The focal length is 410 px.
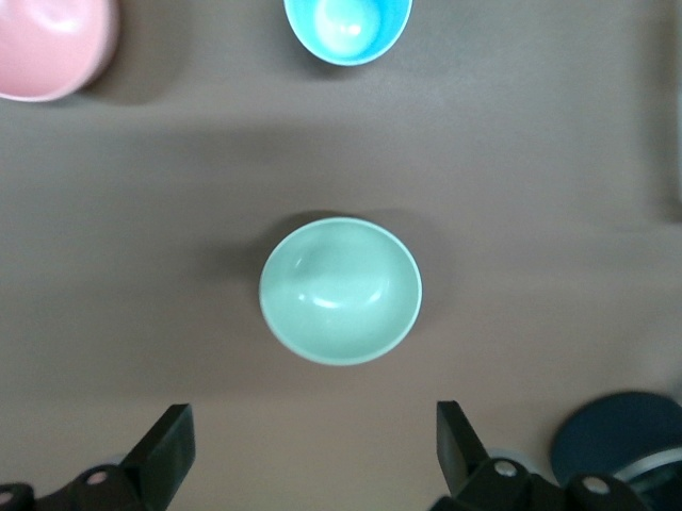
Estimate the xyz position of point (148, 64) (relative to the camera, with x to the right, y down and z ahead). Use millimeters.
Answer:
(-158, -156, 331)

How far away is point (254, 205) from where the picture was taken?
1.228 feet

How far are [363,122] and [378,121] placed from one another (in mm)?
13

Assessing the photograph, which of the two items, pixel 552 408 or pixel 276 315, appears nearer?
pixel 276 315

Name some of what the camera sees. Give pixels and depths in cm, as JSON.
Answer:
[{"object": "pink bowl", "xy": [43, 49], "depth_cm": 31.7}, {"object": "green bowl", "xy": [342, 289], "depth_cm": 39.4}]

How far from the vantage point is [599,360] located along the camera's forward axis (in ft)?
1.416

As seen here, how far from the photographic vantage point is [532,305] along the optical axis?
409mm

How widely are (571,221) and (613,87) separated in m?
0.116

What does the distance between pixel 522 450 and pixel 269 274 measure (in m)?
0.363

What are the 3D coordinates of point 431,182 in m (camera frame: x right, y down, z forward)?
(0.078, -0.066, 0.366)

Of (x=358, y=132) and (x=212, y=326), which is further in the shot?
(x=212, y=326)

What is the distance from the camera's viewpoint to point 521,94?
13.35 inches

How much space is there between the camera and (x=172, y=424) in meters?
0.131

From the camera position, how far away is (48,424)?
465mm

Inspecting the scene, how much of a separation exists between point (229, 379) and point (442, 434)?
0.349 m

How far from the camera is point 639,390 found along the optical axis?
1.459ft

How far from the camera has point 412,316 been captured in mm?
365

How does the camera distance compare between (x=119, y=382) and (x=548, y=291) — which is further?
(x=119, y=382)
